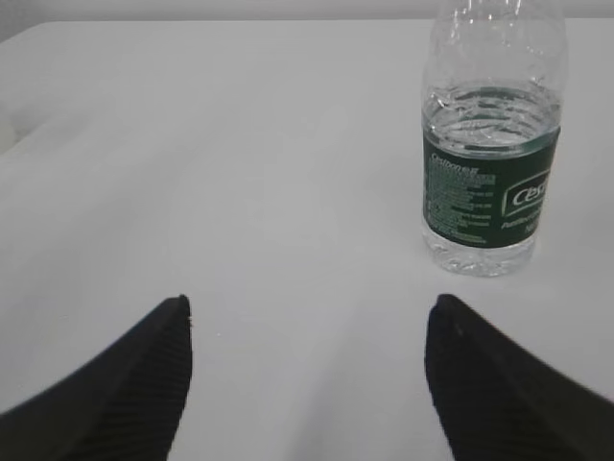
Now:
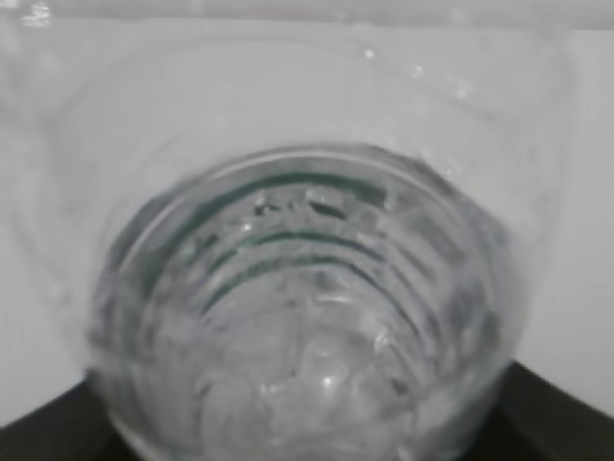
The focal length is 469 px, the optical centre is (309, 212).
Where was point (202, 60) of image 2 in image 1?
[343, 49]
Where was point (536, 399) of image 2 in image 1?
on the gripper
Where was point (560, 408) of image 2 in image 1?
on the gripper
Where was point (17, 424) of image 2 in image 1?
on the gripper
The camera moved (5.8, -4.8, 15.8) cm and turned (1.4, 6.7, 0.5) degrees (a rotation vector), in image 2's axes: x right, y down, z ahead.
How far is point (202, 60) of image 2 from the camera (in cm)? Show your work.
Same point in image 1: (343, 49)
Lens distortion: small
With the camera's turn undone = (343, 49) rotated by (-1.4, -6.7, -0.5) degrees = (287, 62)
Parallax in x = 287 - 202 = 85 px
Pixels from centre = 287 - 309 = -22 px
Depth = (focal length · move right - pixels from centre · move ahead) / parallax = (469 · 5.8 - (-22) · 15.8) / 85 = (2720.2 - (-347.6)) / 85 = 3067.8 / 85 = 36.1 cm
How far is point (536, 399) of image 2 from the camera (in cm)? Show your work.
Same point in image 1: it moves with the camera, so can't triangulate
Estimated depth ≈ 7.3 cm
